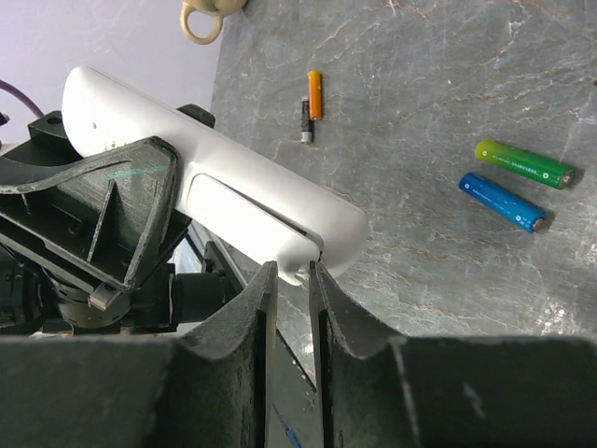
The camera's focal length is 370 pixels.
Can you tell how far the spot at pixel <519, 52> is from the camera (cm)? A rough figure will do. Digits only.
17
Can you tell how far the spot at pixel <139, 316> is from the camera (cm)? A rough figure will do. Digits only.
39
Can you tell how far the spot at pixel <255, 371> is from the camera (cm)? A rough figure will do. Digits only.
7
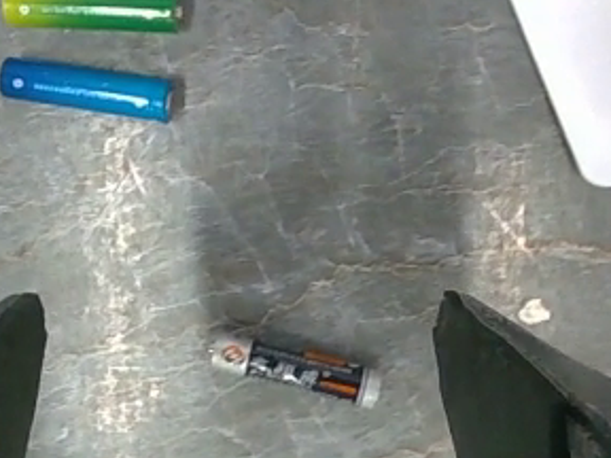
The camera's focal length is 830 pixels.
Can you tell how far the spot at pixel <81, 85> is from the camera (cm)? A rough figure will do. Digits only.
20
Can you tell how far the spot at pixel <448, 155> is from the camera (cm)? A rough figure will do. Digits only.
20
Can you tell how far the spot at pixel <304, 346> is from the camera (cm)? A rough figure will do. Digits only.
21
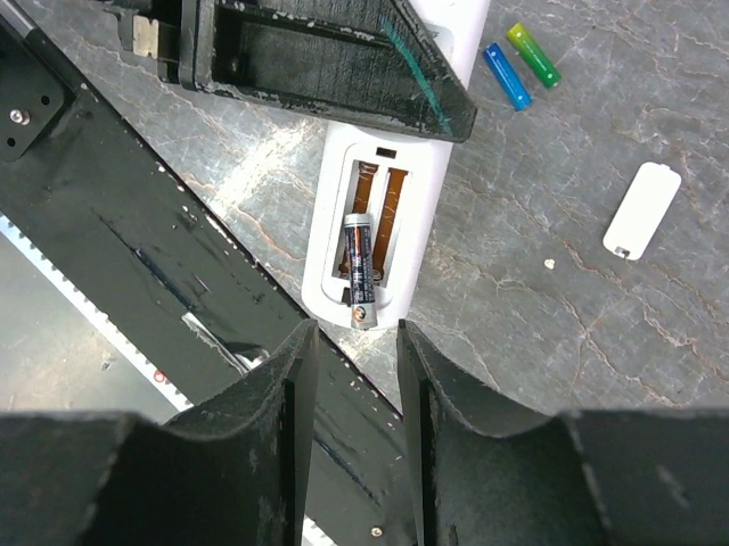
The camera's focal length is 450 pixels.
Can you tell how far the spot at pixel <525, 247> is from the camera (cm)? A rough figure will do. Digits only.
30
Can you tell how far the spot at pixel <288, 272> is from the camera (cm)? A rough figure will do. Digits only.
32
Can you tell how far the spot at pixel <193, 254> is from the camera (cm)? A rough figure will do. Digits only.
32
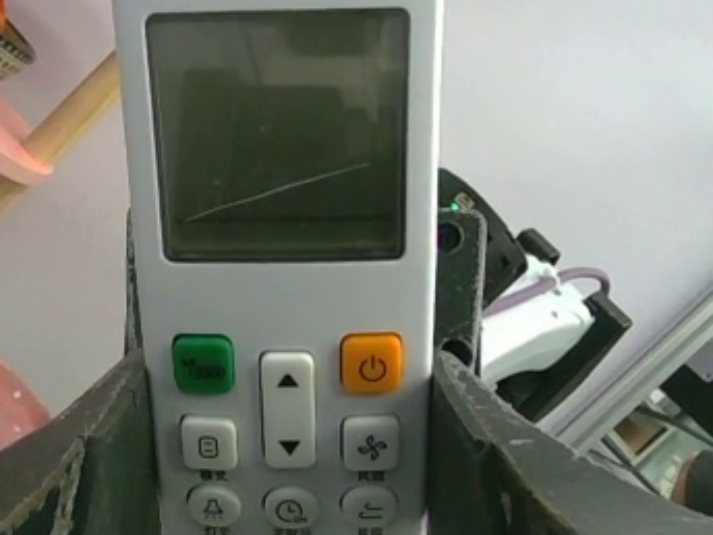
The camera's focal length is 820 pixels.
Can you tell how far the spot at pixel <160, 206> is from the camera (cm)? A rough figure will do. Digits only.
12
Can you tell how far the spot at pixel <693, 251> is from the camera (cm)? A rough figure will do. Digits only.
88
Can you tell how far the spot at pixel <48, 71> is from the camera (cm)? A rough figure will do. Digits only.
76
